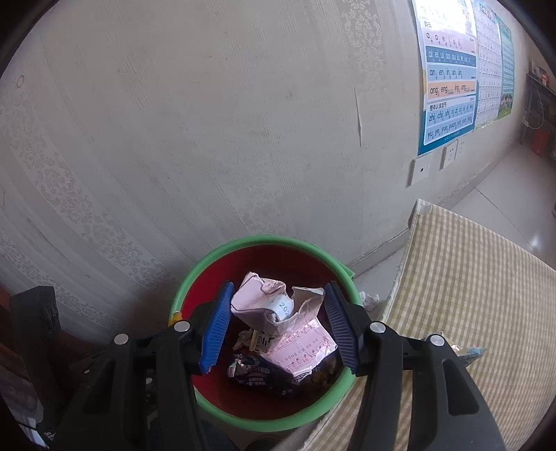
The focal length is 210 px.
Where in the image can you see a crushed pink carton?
(278,316)

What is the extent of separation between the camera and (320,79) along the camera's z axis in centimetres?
24.8

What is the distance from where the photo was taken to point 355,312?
0.276 feet

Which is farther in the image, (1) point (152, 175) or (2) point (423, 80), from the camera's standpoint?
(2) point (423, 80)

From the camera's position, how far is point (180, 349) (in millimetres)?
61

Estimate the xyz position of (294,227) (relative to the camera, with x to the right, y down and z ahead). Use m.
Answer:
(0.034, -0.014, 0.439)

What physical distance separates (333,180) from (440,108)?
0.375 meters

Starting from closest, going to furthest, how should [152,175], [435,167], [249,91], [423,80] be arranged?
[249,91], [152,175], [423,80], [435,167]

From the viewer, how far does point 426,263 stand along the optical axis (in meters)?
0.228

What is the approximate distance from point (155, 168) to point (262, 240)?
0.599 ft

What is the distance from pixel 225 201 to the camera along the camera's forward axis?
1.097 ft

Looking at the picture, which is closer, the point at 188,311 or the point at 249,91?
the point at 249,91

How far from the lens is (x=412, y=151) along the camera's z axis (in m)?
0.420

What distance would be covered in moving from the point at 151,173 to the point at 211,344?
26.8cm

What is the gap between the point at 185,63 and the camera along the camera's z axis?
0.571ft

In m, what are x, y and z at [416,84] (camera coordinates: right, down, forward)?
(0.287, -0.310, 0.290)

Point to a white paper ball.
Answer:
(370,300)

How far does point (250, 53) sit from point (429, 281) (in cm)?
36.3

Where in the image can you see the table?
[480, 278]

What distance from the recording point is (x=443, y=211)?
26.2 cm
